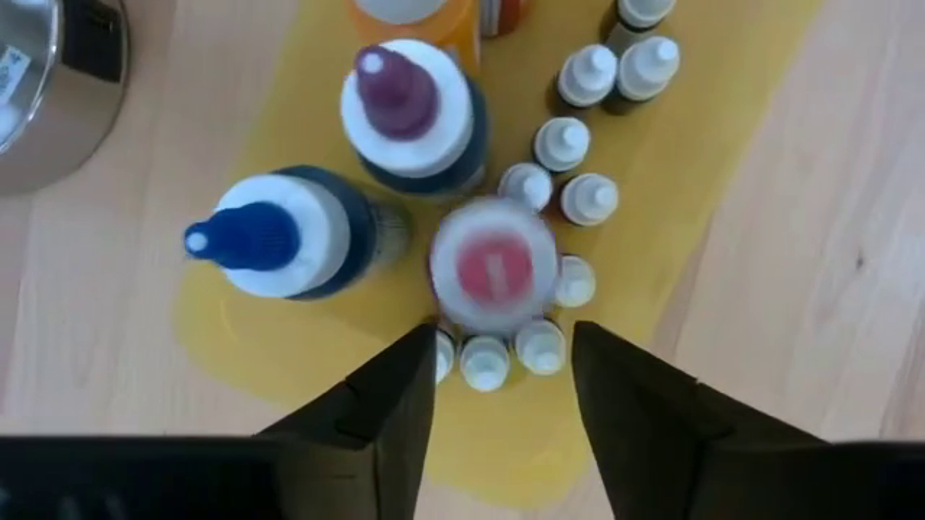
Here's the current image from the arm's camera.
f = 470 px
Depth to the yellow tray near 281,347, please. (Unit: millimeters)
It's roughly 211mm from the lens.
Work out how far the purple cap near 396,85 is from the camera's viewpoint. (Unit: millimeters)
Maybe 88mm.
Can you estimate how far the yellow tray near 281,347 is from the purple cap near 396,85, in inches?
The distance is about 6in.
